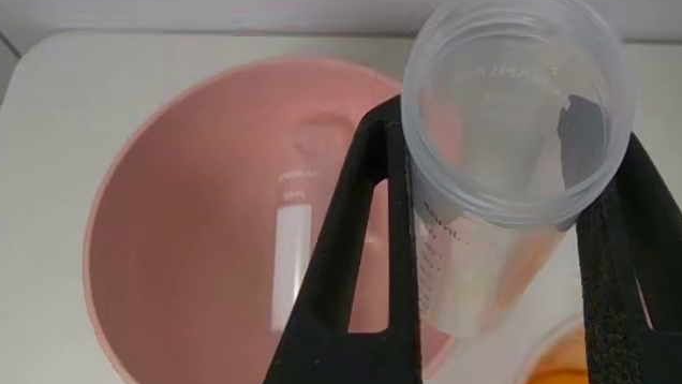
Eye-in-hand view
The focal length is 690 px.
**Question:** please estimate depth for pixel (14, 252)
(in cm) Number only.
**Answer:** 35.9

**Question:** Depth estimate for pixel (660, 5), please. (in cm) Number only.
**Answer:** 33.9

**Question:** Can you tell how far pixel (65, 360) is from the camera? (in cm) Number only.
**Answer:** 33.6

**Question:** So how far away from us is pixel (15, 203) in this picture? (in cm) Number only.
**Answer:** 36.9

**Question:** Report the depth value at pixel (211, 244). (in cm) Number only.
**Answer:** 32.9

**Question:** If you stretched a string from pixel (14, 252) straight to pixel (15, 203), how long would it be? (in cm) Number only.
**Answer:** 2.6

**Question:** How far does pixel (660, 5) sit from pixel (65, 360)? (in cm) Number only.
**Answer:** 33.7

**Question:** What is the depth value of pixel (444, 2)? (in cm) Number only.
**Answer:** 35.2

